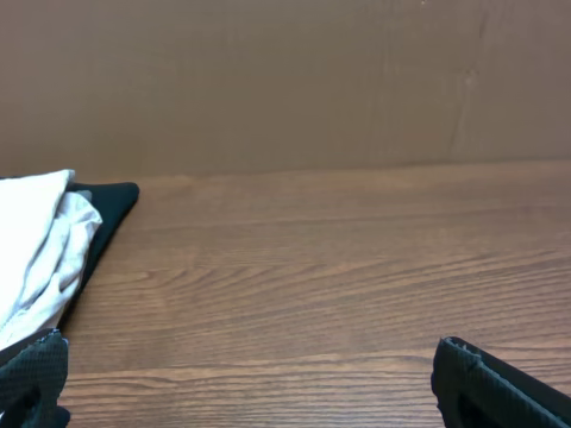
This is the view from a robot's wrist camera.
1. Going 90cm along the direction the fingers point: short of the black garment at (x=114, y=196) still? Write 1 for yes and 0 for no.
0
2. The black garment at (x=114, y=196) is on the left or the right of the end effector?
left
